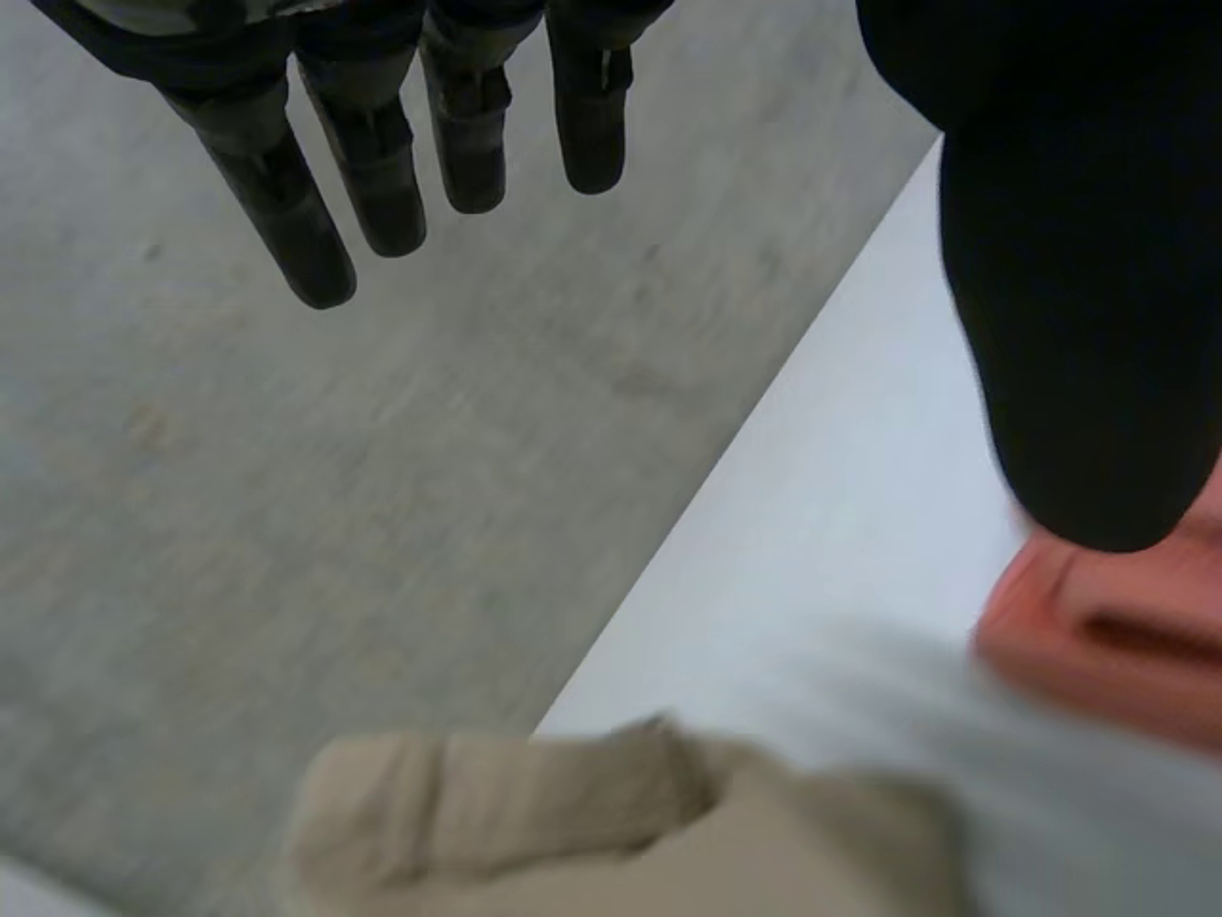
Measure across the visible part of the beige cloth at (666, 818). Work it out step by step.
Real size ≈ 23.4 cm
Opposite edges: (294, 818), (953, 818)
Apparent size = 953 - 294 = 659 px
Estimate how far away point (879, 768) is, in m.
0.288
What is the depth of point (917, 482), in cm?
39.3
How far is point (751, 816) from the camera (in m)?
0.239
